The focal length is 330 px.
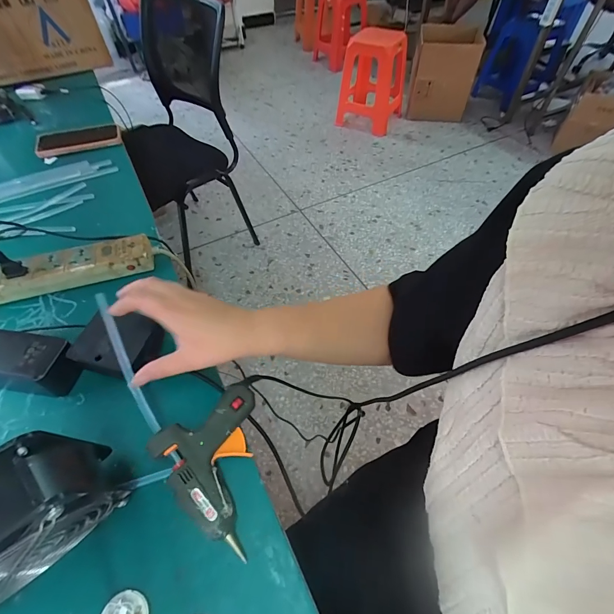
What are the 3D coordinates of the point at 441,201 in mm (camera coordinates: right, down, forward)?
(697, -546, 1705)

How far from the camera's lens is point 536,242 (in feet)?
0.600

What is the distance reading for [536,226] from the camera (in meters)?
0.181

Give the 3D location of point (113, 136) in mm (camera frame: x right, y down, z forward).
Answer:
(-391, -345, 669)

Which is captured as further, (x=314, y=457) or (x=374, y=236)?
(x=374, y=236)

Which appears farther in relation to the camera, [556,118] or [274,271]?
[556,118]

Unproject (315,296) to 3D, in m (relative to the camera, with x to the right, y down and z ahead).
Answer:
(0.033, -0.045, 1.358)

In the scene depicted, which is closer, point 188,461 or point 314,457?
point 188,461

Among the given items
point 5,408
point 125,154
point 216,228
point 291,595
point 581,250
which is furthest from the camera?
point 216,228

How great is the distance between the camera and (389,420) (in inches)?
42.86

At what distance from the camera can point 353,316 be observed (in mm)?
378

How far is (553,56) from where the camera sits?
6.612ft

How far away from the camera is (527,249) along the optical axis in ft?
0.614

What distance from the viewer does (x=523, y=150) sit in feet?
6.303

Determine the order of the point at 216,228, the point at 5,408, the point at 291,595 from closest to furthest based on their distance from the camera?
the point at 291,595 → the point at 5,408 → the point at 216,228

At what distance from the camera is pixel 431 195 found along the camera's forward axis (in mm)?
1732

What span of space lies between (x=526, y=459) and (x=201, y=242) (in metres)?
1.577

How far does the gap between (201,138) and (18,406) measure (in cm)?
202.6

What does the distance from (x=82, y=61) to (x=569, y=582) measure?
1223mm

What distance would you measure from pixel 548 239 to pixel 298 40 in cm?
267.5

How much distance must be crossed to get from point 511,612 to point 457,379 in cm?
13.3

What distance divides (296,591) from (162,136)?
1.455 m

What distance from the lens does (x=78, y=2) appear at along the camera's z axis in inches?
29.85
